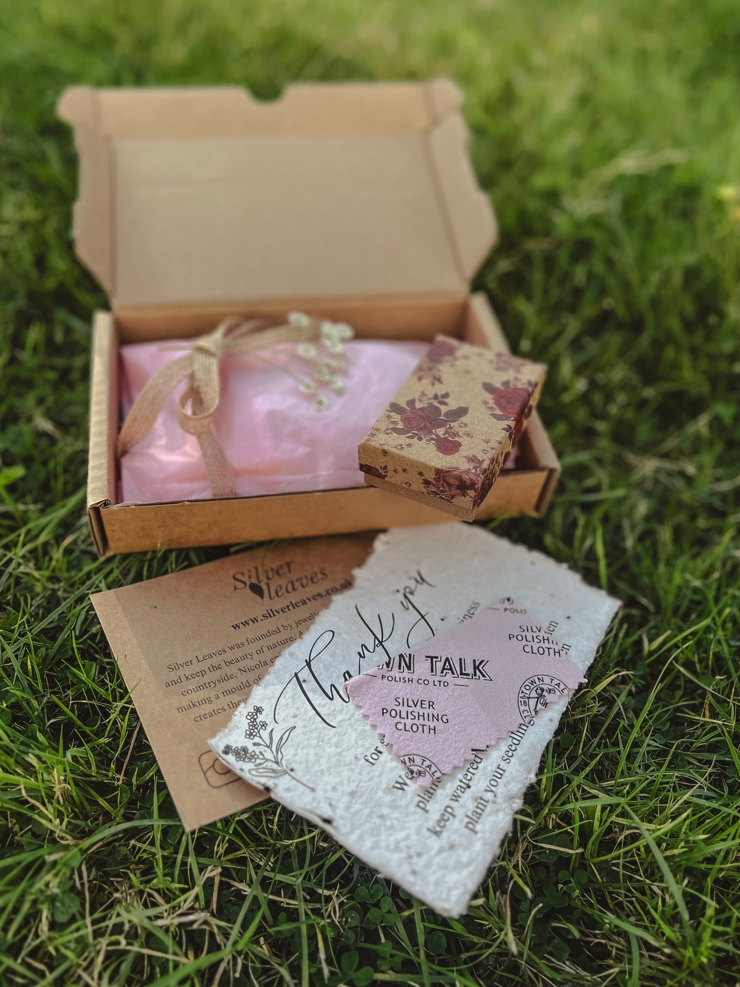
The kraft cardboard box at <276, 253> width?
[A] 141 millimeters
[B] 229 millimeters
[C] 87 millimeters
[B] 229 millimeters
Along its longest axis, how long is the floral print gift box at <451, 426>?
[A] 43 millimeters
[B] 74 millimeters
[B] 74 millimeters
Q: distance between the seeded paper card at <353, 755> and the floral print gift box at <451, 426>?
[A] 236 millimeters
[B] 134 millimeters
[B] 134 millimeters
Estimate how far the kraft cardboard box at <276, 253> lies from the ribbon bow at <210, 383> in the physical scene.
[A] 50 millimeters
[B] 96 millimeters
[B] 96 millimeters
